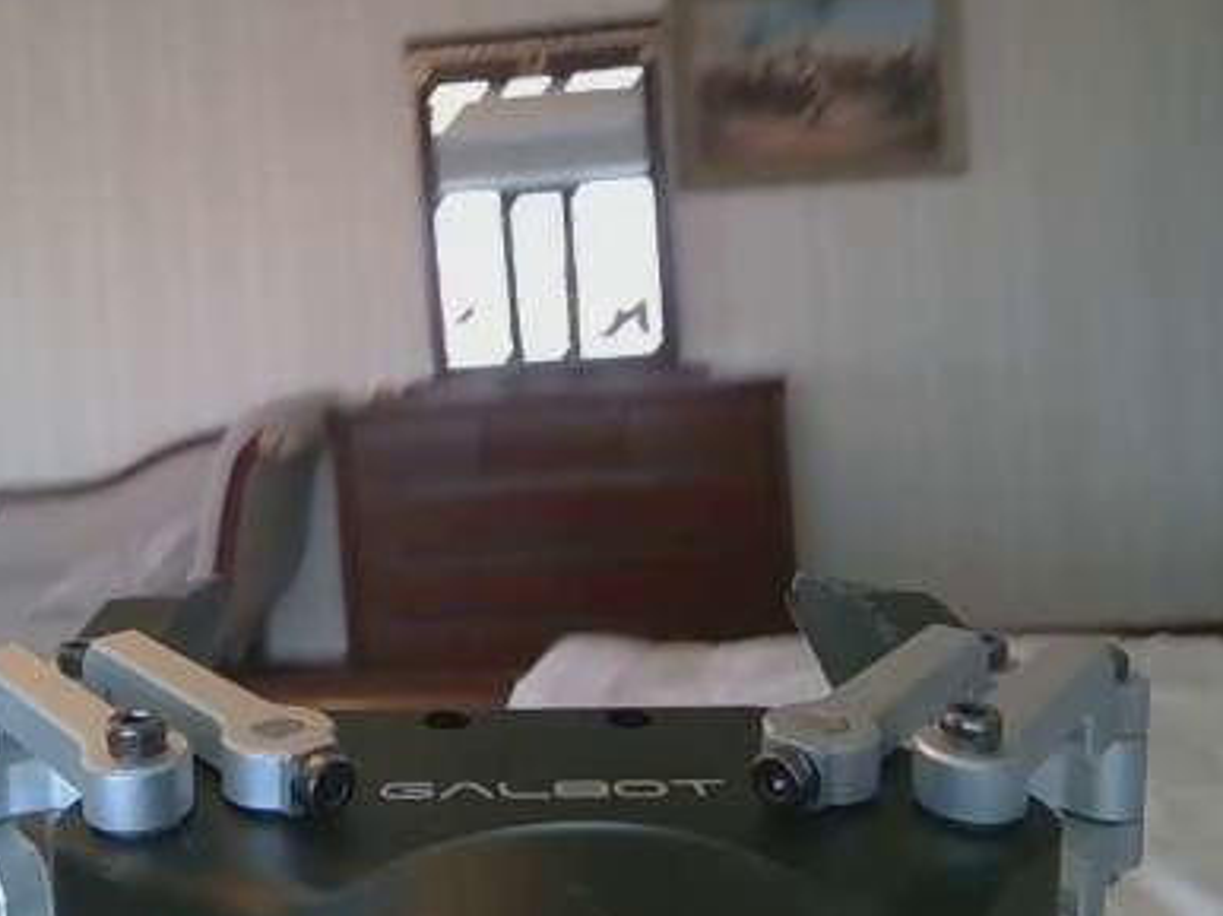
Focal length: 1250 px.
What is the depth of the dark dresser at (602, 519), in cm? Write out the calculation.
Actual span ≈ 114.2 cm
Edge pixels: (341, 538), (790, 507)
Span in the image = √((790 - 341)² + (538 - 507)²) = 450 px
Depth = focal length · actual span / span in the image = 1250 · 114.2 / 450 = 317.2 cm
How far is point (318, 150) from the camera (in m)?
3.73
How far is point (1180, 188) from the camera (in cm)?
343.5
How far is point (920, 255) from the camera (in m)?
3.52
